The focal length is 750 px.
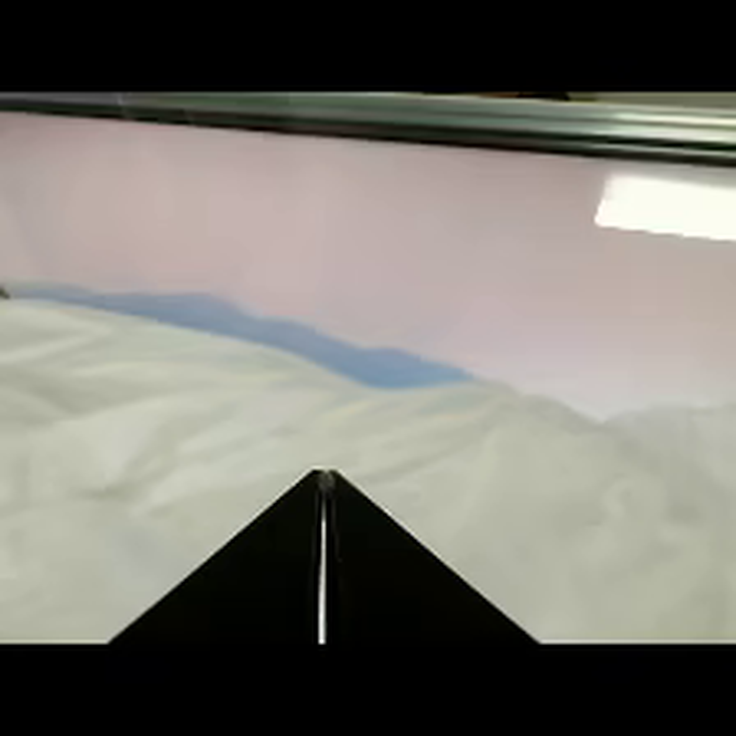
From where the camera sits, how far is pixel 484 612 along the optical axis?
0.153 metres

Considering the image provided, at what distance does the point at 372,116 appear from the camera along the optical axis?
3.259ft
